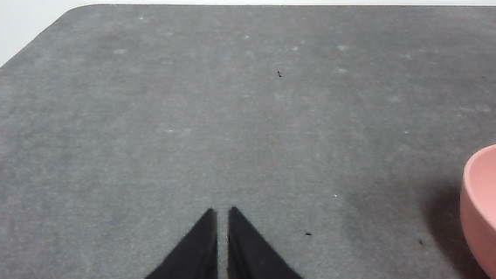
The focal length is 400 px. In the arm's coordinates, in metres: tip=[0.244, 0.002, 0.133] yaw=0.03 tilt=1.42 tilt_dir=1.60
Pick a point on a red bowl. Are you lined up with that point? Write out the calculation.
Red bowl: pixel (480, 207)
Spot straight below the gripper: below the picture
Offset right in the picture ≈ 0.134 m
Offset up in the picture ≈ 0.070 m
Picture right, in the arm's axes = (cos(yaw), sin(yaw)) = (cos(0.03), sin(0.03)) = (1.000, 0.030)
Picture up, in the arm's axes = (-sin(yaw), cos(yaw)) = (-0.030, 1.000)
Move = offset right × picture right + offset up × picture up = 0.134 × (1.000, 0.030) + 0.070 × (-0.030, 1.000) = (0.132, 0.074) m
New position = tip + move = (0.244, 0.002) + (0.132, 0.074) = (0.376, 0.076) m
Length of the move = √(0.132² + 0.074²) = 0.151 m
Lined up (within 0.02 m)? 0.151 ≥ 0.02, so no
